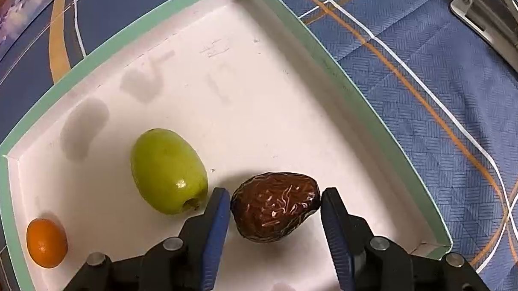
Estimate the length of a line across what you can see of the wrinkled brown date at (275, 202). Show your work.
Physical span ≈ 3.1 cm
Edges: (265, 172), (287, 235)
Span in pixels = √((287 - 265)² + (235 - 172)²) = 67 px
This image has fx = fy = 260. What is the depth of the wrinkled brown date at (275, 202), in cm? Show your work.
Depth = focal length · physical span / span in pixels = 260 · 3.1 / 67 = 12.0 cm
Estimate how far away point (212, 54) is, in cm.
17.6
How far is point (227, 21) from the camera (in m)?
0.185
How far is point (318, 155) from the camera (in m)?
0.148
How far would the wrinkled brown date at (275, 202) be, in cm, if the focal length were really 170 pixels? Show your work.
Depth = focal length · physical span / span in pixels = 170 · 3.1 / 67 = 7.9 cm
